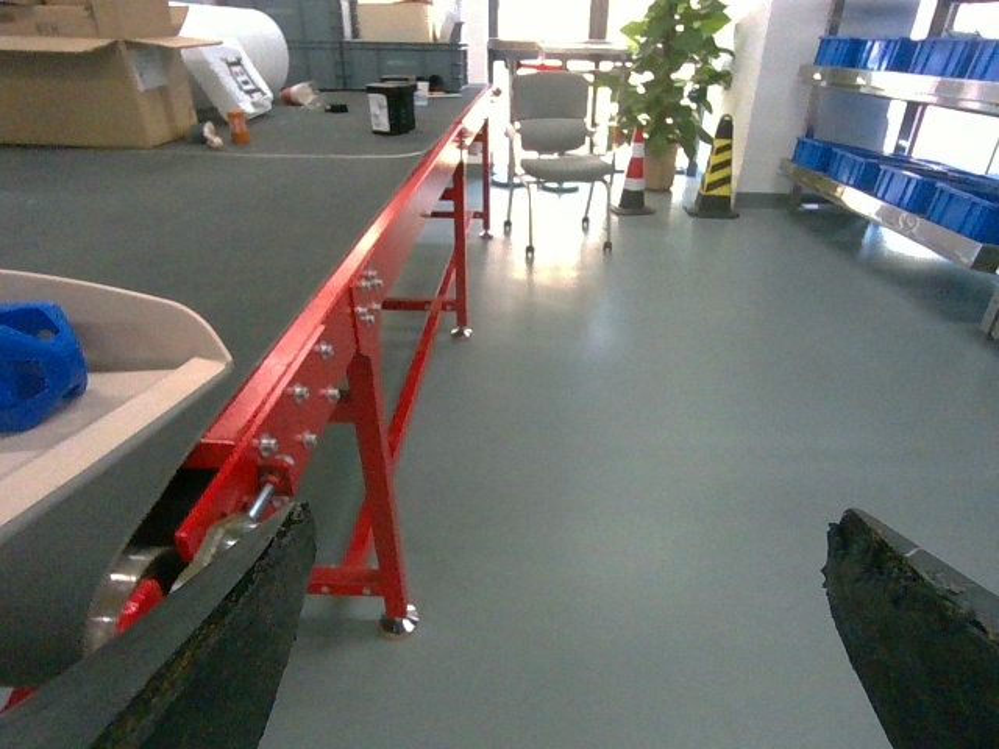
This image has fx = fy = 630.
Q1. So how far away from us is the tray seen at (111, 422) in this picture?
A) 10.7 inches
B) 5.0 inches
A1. A)

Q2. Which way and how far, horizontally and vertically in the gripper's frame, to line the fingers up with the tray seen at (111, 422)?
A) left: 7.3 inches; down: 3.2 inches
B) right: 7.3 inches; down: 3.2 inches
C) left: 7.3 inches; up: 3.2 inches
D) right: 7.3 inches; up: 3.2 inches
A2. A)

